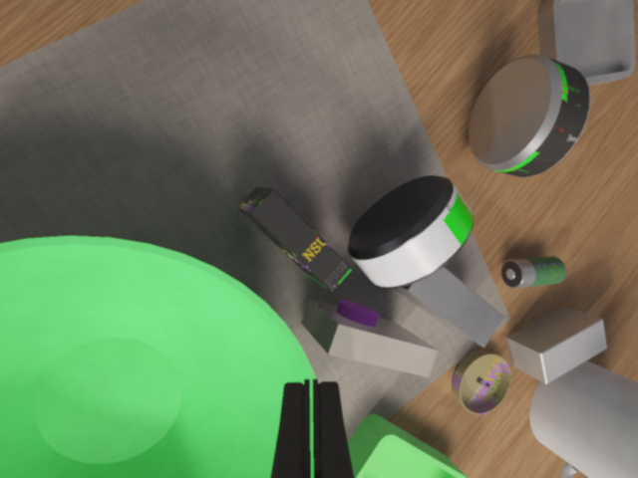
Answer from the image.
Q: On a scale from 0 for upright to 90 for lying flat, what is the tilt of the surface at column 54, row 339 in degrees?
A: 53°
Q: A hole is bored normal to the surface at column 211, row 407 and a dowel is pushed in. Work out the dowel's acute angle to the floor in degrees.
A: 50°
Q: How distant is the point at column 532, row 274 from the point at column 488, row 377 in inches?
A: 4.2 in
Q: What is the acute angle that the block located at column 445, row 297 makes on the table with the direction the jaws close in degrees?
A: 37°
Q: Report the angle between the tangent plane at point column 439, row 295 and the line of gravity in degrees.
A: 90°
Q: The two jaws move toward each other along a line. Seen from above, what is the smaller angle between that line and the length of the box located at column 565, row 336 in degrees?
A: 17°
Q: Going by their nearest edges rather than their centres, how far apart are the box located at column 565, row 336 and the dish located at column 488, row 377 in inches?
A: 0.5 in
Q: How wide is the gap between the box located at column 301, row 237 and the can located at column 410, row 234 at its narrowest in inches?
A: 0.3 in
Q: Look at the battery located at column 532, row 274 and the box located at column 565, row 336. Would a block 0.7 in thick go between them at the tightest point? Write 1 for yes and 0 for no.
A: 1
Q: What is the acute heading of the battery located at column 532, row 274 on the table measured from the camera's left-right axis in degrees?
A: 0°
